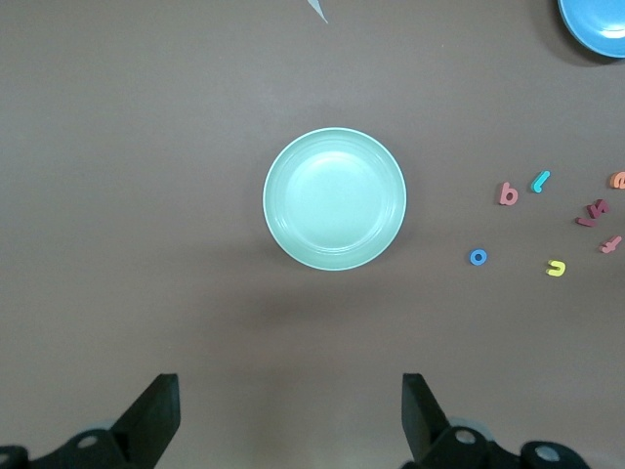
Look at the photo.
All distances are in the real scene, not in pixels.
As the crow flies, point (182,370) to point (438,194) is 477 mm.
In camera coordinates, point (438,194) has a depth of 551 mm.
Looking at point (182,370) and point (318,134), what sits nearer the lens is point (318,134).
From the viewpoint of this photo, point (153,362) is 588 mm away.
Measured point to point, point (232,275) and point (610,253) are 581 mm apart.
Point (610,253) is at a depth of 580 mm.
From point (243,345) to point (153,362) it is 144 mm.
